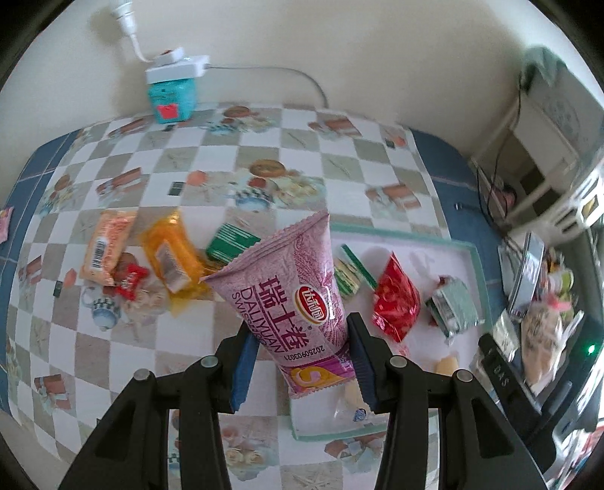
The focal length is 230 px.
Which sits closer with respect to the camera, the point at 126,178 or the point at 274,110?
the point at 126,178

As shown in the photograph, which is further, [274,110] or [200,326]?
[274,110]

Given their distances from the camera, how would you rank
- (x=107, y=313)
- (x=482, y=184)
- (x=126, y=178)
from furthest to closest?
1. (x=482, y=184)
2. (x=126, y=178)
3. (x=107, y=313)

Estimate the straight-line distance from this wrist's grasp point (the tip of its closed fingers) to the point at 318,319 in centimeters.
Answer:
3.8

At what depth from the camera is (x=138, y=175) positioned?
28.1 cm

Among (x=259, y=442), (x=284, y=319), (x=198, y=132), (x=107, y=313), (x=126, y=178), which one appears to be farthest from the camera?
(x=198, y=132)

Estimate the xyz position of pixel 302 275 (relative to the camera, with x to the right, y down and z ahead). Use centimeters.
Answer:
(0.1, 0.6, 9.2)

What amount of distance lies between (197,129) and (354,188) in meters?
0.292

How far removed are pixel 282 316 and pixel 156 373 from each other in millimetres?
201

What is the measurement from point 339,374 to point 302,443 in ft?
0.520

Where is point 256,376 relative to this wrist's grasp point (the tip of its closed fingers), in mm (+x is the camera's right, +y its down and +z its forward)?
(-45, 85, 80)

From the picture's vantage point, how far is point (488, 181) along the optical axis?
0.432 metres

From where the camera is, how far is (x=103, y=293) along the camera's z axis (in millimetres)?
207

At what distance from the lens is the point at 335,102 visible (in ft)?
1.332

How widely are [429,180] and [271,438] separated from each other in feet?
1.549

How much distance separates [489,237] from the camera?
0.356m

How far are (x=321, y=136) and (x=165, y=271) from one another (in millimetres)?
331

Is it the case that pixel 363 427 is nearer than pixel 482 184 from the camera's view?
Yes

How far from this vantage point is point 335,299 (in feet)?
0.324

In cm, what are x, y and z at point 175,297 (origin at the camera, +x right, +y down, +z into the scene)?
(-12.9, 4.0, 21.2)

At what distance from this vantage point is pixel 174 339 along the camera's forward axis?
21.0 centimetres

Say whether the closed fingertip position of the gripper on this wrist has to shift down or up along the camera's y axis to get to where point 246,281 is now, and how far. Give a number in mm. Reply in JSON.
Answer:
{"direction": "up", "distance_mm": 25}

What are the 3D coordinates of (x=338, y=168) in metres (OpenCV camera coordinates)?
(0.058, -0.141, 0.340)

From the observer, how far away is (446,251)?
12.20 inches

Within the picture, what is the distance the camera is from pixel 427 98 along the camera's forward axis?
0.371 m

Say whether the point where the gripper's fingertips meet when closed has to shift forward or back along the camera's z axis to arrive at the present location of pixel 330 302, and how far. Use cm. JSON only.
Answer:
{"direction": "back", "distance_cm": 3.4}

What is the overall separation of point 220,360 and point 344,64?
49.0 centimetres
